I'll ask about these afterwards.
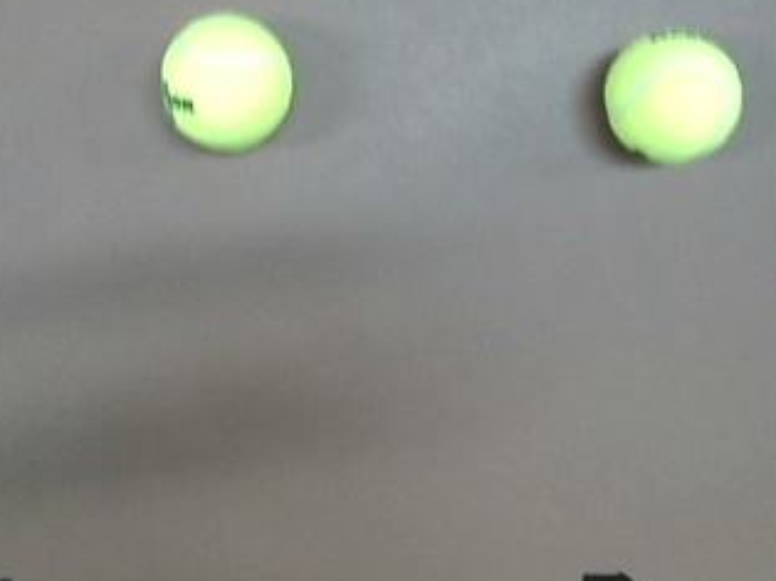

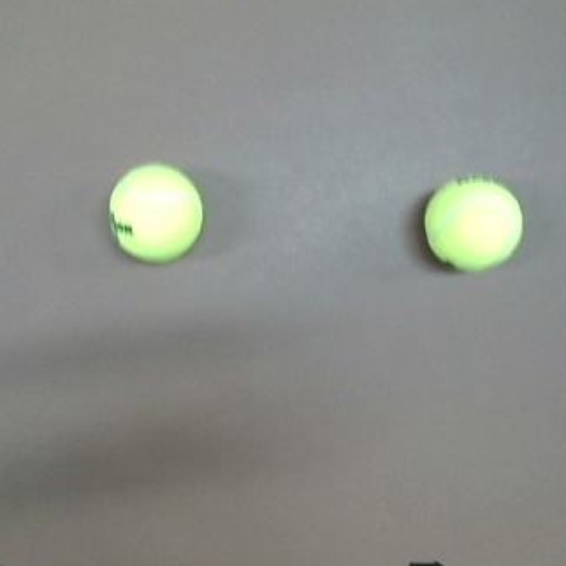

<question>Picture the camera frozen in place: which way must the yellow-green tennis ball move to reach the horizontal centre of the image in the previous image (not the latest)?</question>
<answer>right</answer>
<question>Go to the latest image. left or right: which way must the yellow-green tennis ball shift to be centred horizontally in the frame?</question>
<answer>right</answer>
